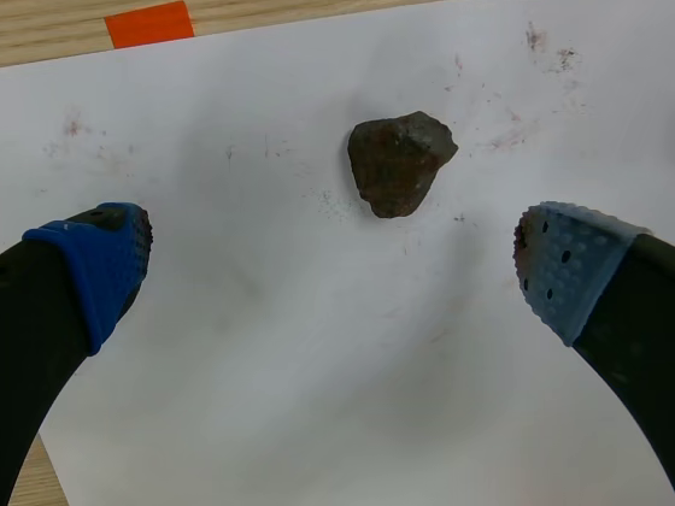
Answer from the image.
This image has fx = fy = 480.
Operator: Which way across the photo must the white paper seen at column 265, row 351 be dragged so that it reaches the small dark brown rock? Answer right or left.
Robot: right
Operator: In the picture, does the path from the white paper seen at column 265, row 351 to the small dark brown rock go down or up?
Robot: up
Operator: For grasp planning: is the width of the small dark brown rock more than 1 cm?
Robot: Yes.
